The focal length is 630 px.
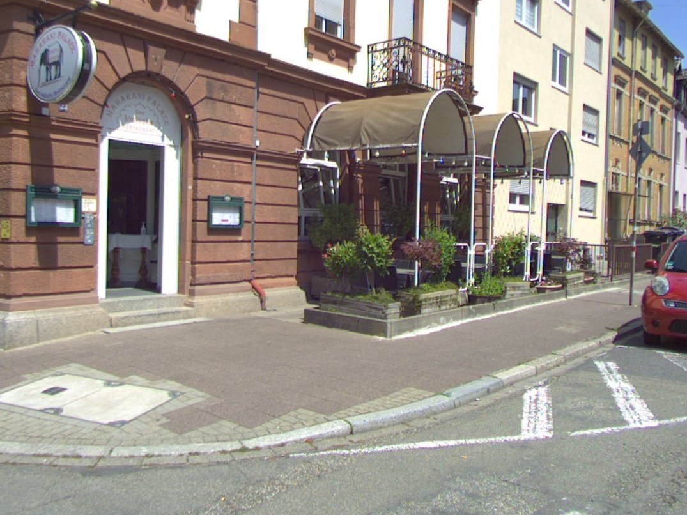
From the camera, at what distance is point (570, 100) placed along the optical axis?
2330 centimetres

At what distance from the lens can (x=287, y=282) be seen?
11469mm

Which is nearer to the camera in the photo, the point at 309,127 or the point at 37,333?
the point at 37,333

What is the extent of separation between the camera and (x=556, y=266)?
17.1 m

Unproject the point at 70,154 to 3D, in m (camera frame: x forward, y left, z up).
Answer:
(7.79, 3.50, 1.27)

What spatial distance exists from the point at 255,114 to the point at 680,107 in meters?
31.9

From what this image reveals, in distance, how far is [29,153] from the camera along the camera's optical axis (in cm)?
734

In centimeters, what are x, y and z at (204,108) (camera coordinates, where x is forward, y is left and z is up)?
(951, 214, 219)

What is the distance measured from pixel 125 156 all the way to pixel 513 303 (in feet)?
23.8

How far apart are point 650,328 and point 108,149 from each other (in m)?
8.62

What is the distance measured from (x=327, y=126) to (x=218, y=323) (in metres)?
4.12

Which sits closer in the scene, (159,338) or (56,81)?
(56,81)

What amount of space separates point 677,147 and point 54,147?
1370 inches

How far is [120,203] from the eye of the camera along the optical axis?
12389 millimetres

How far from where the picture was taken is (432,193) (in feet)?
50.9

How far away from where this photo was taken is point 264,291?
10.6 m

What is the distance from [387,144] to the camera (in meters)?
10.3

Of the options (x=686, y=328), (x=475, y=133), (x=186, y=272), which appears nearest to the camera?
(x=686, y=328)

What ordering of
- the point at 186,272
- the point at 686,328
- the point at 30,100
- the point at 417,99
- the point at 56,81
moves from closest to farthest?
1. the point at 56,81
2. the point at 30,100
3. the point at 686,328
4. the point at 186,272
5. the point at 417,99

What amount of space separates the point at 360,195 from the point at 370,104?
265cm

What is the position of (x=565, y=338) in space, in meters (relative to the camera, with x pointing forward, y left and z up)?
(9.01, -2.98, -1.06)

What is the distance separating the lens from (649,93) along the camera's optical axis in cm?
3021

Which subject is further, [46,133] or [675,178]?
[675,178]
